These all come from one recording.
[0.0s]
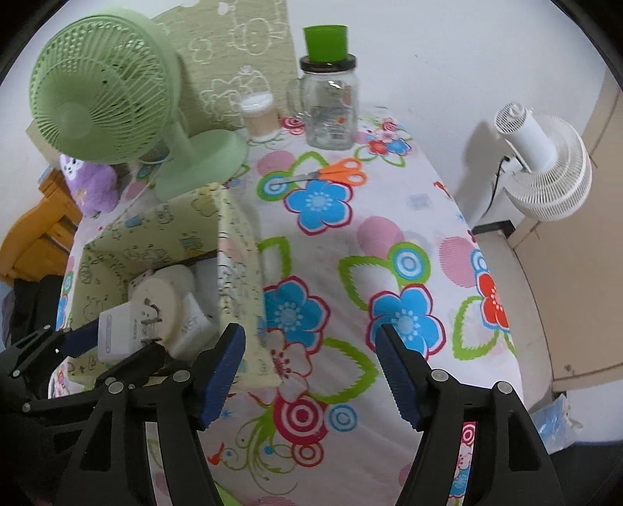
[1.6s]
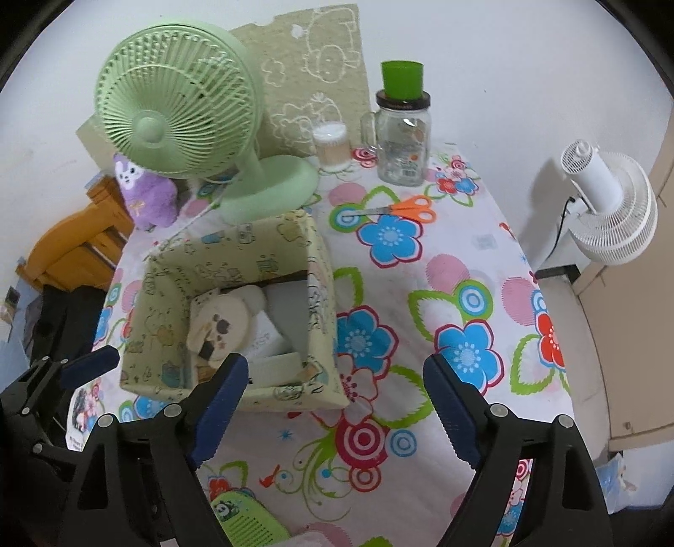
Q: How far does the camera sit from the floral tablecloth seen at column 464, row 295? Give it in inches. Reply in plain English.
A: Close to 10.3 inches.
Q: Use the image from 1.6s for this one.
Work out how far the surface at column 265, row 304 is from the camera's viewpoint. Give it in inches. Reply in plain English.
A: Roughly 10.7 inches from the viewpoint.
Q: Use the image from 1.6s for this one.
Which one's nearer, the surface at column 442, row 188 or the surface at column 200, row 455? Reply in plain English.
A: The surface at column 200, row 455, it seems.
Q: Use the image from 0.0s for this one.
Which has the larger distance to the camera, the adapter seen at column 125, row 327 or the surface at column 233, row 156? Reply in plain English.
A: The surface at column 233, row 156 is farther.
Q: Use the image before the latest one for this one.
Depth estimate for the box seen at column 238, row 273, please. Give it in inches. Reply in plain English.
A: About 6.4 inches from the camera.
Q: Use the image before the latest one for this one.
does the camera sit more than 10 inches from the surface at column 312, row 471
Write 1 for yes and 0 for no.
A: 0
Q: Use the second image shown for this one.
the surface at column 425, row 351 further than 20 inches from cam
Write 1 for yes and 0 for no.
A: 0
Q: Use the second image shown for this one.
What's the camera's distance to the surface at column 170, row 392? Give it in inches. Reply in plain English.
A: It's about 6.2 inches away.
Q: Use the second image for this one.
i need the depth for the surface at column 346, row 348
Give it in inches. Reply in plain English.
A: The surface at column 346, row 348 sits about 10.1 inches away.
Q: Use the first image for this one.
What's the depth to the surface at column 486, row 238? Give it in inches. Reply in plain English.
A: 40.1 inches.
